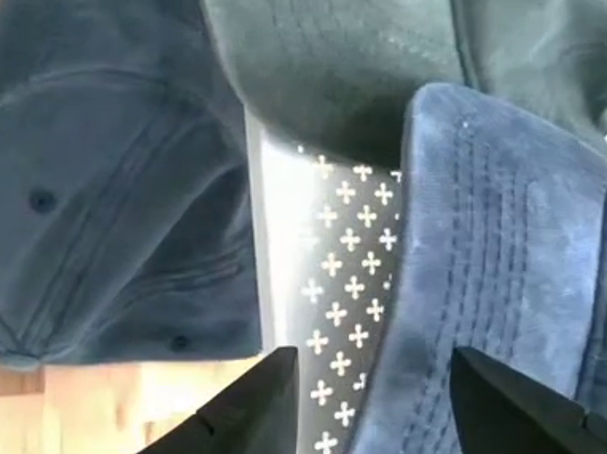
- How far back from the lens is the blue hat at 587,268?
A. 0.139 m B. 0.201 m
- A.
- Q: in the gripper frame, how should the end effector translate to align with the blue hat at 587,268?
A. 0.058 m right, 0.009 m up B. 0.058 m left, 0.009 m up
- A.
